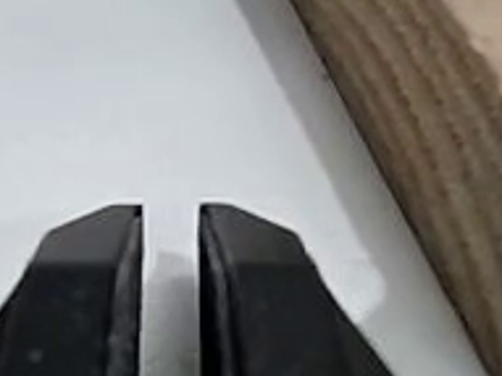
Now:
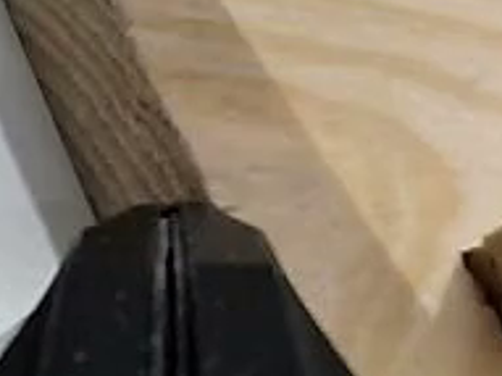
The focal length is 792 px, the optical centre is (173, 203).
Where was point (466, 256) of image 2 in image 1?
moved
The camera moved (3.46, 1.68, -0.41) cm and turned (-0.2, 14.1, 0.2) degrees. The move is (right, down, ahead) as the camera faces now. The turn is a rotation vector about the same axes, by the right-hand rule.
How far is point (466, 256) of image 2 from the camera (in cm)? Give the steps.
Match in image 1: it moved, so can't triangulate
Estimated depth ≈ 11.1 cm
